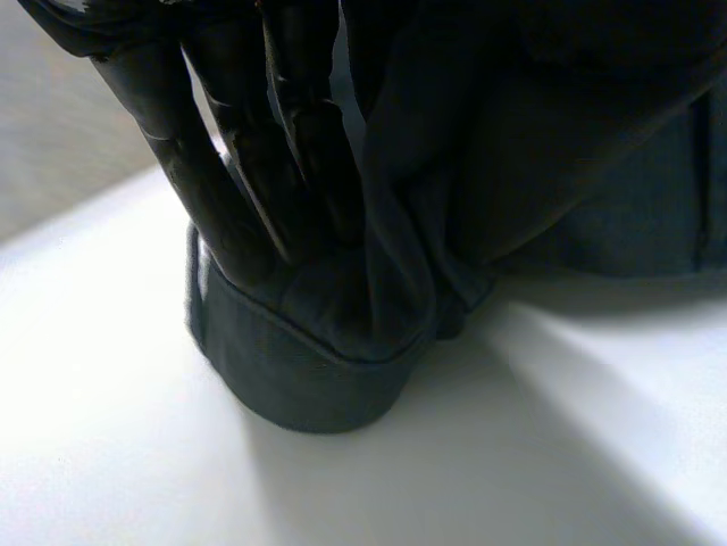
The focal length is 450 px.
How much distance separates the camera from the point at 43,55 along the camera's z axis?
0.503 meters

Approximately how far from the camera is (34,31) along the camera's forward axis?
1.616 feet

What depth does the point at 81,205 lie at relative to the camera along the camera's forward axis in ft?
1.875

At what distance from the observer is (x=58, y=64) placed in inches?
20.11

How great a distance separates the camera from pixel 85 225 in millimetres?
515

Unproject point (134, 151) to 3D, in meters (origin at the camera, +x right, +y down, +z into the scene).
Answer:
(-0.299, -0.162, 0.576)

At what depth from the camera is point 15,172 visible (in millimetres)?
540

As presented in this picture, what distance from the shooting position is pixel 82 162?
560mm

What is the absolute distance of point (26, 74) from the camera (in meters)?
0.505

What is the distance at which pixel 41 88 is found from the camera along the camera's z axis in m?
0.514

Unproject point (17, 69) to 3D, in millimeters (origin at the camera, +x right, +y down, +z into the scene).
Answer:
(-392, -234, 501)
